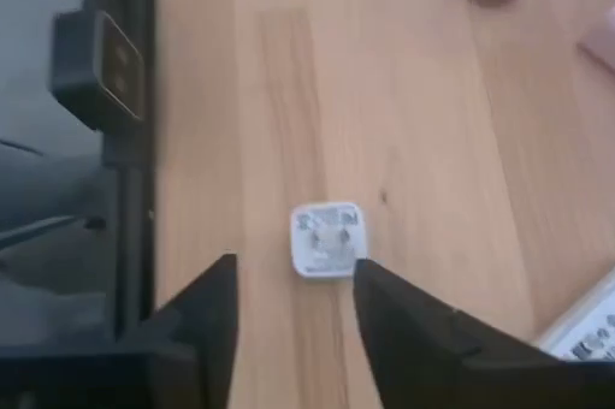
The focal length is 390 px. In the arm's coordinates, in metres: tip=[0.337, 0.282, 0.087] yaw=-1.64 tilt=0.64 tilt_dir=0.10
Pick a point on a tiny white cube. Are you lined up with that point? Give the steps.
Tiny white cube: at (329, 238)
Spot straight below the gripper: (312, 301)
Gap right in the image ≈ 0.008 m
Gap up in the image ≈ 0.024 m
Image right, in the arm's axes = (cos(yaw), sin(yaw)) = (cos(-1.64), sin(-1.64)) = (-0.069, -0.998)
Image up, in the arm's axes = (-sin(yaw), cos(yaw)) = (0.998, -0.069)
Move = gap right × image right + gap up × image up = 0.008 × (-0.069, -0.998) + 0.024 × (0.998, -0.069) = (0.023, -0.010) m
New position = tip + move = (0.337, 0.282) + (0.023, -0.010) = (0.360, 0.272) m
Length of the move = √(0.023² + (-0.010)²) = 0.025 m
Lined up (within 0.02 m)? 0.025 ≥ 0.02, so no
